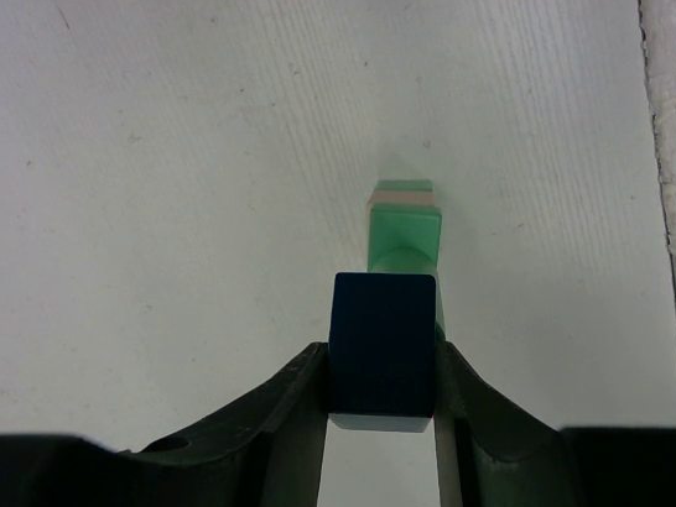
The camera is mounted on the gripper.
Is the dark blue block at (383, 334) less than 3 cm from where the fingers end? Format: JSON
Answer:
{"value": true}
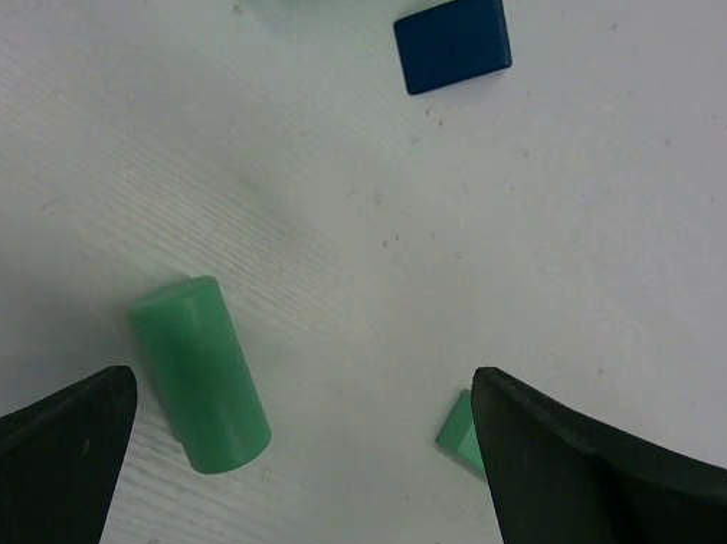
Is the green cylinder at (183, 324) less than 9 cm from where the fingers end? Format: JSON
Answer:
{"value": true}
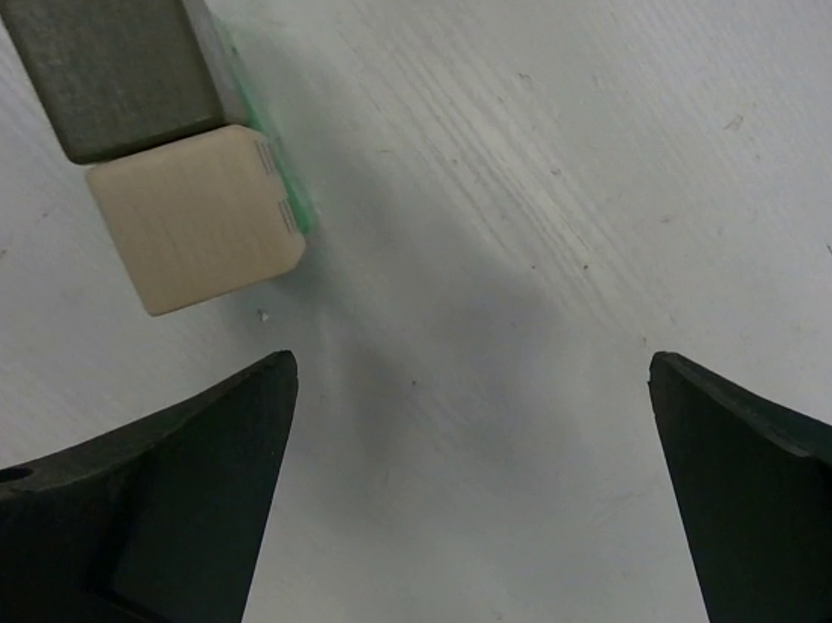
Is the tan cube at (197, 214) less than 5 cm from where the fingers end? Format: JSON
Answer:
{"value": false}
